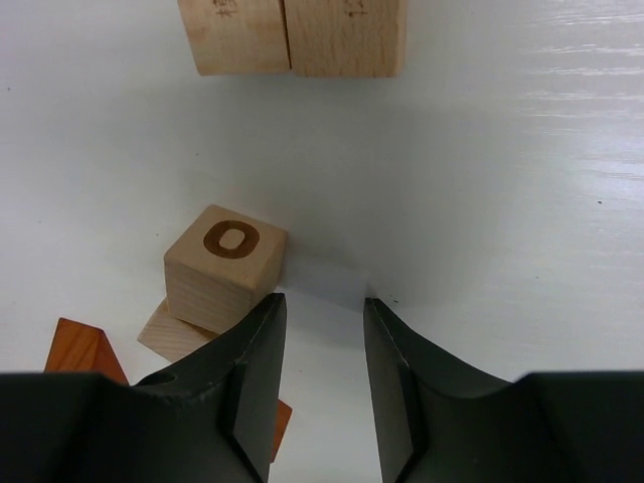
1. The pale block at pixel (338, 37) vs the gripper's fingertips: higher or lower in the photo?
higher
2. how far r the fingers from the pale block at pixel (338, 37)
93 mm
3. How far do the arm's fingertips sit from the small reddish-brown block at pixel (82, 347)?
157 mm
